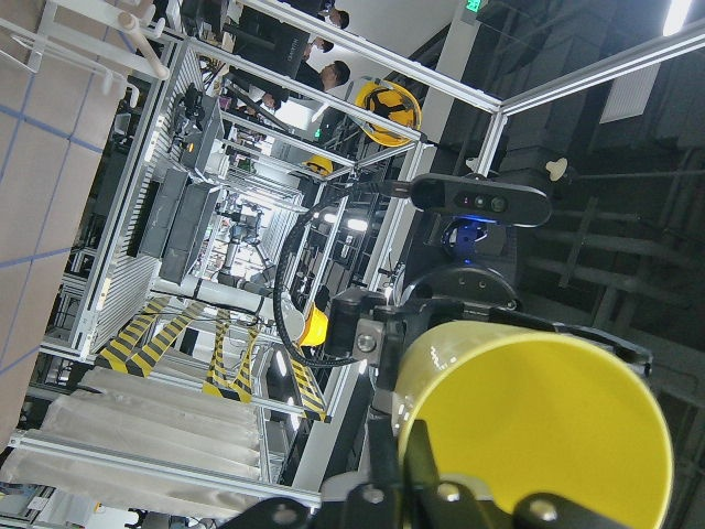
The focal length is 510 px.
How distant is pixel (x=555, y=474) from pixel (x=621, y=62)? Give it in metres. Answer in JSON.
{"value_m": 0.960}
depth from camera for pixel (x=668, y=466)
Give it in metres. Answer in JSON.
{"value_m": 0.139}
How far off is pixel (x=555, y=474) from whoever took this picture? Give it in metres. Answer in JSON.
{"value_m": 0.177}
depth from camera for pixel (x=49, y=246)
Give it in metres. Answer in JSON.
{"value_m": 1.043}
Measure how far pixel (x=97, y=410) and pixel (x=625, y=382) are from each other. Give it in metres. Answer in JSON.
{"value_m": 2.986}
